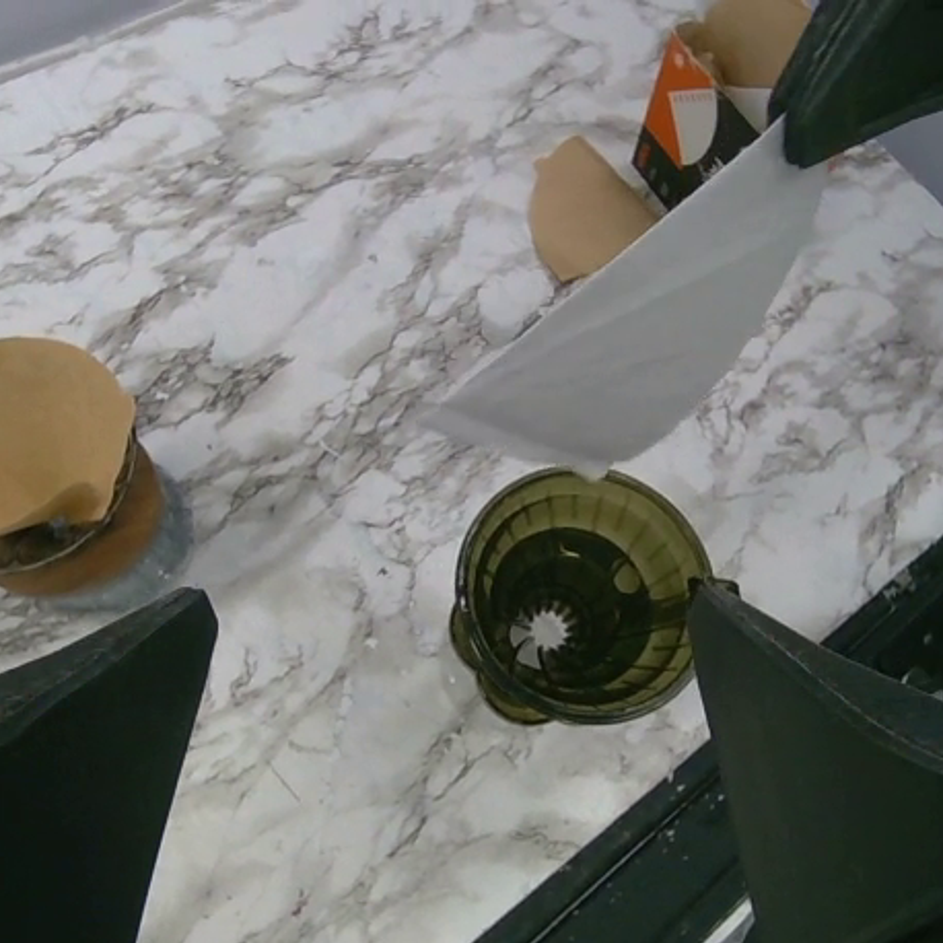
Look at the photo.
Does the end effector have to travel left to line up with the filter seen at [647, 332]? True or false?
False.
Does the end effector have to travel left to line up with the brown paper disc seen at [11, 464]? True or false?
True.
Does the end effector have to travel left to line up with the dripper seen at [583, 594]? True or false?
False.
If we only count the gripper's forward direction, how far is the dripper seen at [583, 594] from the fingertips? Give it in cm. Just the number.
13.4
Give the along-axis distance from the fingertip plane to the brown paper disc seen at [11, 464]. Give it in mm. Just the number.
162
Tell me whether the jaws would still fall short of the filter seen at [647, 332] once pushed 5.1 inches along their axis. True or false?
False.
